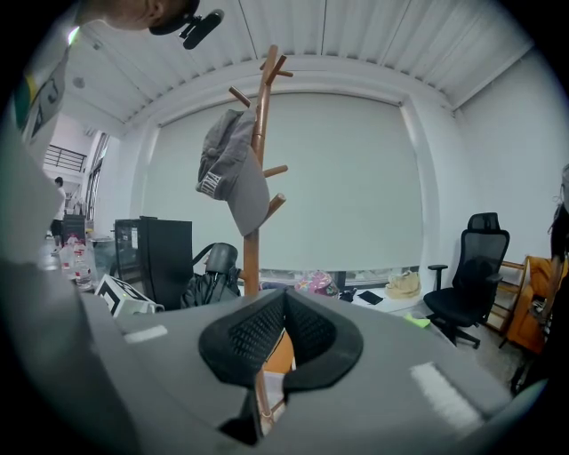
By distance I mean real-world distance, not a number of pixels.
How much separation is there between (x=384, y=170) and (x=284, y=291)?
148.1 centimetres

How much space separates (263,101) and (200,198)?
4.170 ft

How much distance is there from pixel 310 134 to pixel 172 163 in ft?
5.48

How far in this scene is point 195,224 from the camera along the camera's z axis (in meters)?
1.24

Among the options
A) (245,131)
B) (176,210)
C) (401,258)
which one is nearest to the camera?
(245,131)

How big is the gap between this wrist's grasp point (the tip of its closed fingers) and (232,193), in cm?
17.2

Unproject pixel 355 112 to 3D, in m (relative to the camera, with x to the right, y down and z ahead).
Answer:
(0.743, -1.213, 1.108)

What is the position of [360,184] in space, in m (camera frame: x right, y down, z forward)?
(0.670, -0.362, 1.100)

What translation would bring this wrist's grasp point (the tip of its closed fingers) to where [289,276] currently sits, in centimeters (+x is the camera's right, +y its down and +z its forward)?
(3.5, 44.4, 111.2)

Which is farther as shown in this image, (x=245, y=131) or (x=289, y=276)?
(x=289, y=276)

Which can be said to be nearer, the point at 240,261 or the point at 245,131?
the point at 245,131

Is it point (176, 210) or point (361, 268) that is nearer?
point (361, 268)

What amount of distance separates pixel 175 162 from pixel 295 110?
1.52m

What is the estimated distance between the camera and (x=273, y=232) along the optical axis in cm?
116.5

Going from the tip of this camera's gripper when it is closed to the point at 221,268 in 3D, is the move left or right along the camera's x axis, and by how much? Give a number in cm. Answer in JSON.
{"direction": "left", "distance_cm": 7.7}

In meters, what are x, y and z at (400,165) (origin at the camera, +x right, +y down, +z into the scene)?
(1.164, -0.599, 1.062)

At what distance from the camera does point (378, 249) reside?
3.558 feet

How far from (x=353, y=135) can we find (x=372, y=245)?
1083 mm

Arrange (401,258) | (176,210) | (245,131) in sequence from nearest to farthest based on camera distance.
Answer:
(245,131) → (401,258) → (176,210)

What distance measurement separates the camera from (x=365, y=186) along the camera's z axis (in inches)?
43.15

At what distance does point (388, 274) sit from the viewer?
1.12 meters

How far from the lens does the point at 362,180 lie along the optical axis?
1099 millimetres

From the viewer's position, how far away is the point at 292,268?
115.2cm

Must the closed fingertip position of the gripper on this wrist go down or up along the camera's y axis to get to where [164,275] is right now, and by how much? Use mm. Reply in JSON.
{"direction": "down", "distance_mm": 288}

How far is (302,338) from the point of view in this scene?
3.05 inches

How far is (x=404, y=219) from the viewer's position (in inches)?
41.57

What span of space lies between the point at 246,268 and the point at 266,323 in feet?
0.63
